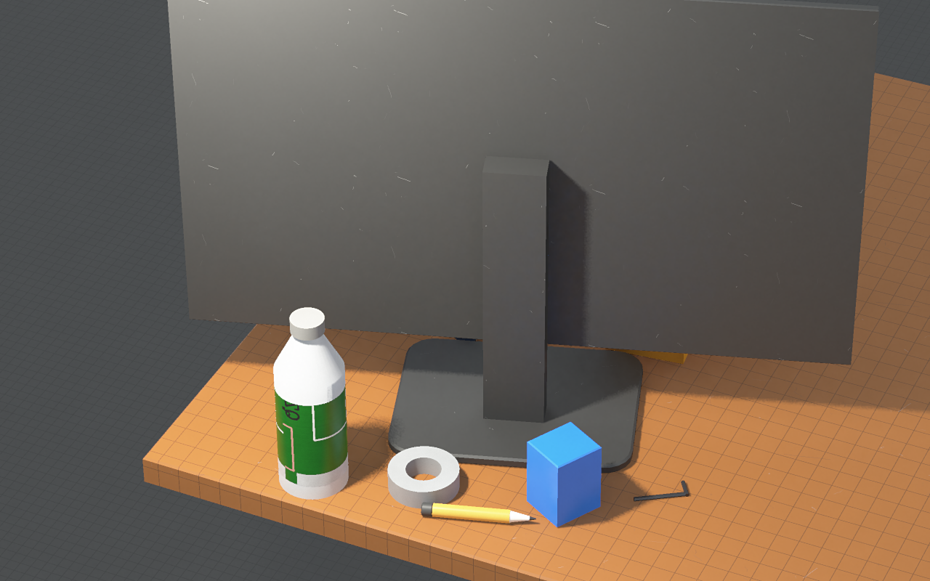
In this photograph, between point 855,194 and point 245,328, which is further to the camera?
point 245,328

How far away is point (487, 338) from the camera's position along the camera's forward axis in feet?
9.705

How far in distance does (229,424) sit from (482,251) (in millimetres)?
291

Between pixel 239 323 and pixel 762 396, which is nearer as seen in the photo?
pixel 762 396

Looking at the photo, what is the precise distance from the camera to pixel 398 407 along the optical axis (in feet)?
9.930

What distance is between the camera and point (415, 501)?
9.594ft

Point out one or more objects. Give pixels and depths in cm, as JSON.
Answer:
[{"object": "block", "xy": [564, 474], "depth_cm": 287.5}]

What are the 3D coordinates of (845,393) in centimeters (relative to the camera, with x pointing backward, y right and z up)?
(-305.6, 34.8, -9.4)

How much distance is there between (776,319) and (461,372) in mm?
309

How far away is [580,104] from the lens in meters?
2.831

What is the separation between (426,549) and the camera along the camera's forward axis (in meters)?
2.896

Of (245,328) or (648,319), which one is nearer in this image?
(648,319)

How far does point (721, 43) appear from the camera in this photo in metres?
2.778

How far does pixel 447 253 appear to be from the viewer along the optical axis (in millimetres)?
2941

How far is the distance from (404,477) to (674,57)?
0.449 meters

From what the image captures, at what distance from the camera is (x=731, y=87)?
9.194ft

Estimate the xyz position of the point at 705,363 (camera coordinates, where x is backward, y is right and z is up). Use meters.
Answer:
(-3.093, 0.223, -0.068)

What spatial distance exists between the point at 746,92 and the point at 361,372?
49.8 centimetres
